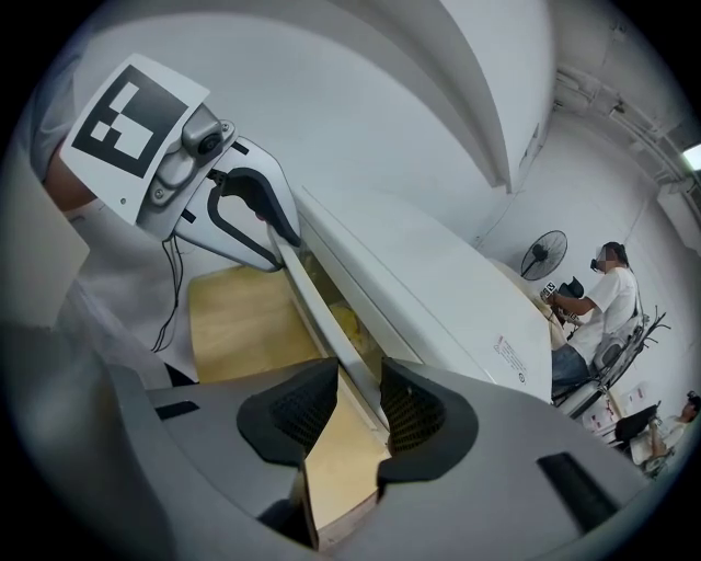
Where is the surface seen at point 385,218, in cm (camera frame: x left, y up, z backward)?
(-3.9, 8.1, -21.3)

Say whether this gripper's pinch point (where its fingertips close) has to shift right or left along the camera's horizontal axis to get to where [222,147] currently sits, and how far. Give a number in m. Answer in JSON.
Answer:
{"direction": "left", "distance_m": 0.099}

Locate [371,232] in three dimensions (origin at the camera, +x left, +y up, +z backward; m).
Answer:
(-0.018, 0.050, -0.175)

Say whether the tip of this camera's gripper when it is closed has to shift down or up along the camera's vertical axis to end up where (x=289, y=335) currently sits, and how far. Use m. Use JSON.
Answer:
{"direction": "down", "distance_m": 0.072}

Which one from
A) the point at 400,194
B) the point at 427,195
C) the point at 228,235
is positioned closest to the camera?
the point at 228,235

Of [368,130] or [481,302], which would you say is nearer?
[481,302]

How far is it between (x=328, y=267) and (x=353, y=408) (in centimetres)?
28.1

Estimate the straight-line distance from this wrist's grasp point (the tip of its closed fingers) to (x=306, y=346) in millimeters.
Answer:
263

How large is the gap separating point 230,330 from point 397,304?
0.369 m

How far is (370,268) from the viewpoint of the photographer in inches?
5.40

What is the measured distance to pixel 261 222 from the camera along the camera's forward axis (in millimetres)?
395

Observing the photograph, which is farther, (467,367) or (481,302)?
(481,302)

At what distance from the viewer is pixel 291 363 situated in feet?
0.982

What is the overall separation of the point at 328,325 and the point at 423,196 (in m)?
0.865

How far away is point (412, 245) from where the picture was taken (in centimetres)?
17.9

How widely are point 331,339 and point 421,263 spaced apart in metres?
0.111

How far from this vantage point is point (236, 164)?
10.0cm

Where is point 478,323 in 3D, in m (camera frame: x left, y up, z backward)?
(-0.114, -0.042, -0.131)

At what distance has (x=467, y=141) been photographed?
0.641 meters

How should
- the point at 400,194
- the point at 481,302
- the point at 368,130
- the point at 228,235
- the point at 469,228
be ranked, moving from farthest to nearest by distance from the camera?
the point at 469,228 → the point at 400,194 → the point at 368,130 → the point at 481,302 → the point at 228,235

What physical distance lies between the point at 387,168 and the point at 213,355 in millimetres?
720

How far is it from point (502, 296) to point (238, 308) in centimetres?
49.5

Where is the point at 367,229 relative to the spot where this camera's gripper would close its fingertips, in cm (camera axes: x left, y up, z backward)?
(-2.0, 10.7, -7.1)

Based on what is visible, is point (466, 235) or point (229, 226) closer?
point (229, 226)

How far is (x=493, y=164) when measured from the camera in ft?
3.340

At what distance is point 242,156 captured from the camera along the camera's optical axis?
101 mm

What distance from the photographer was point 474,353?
0.330ft
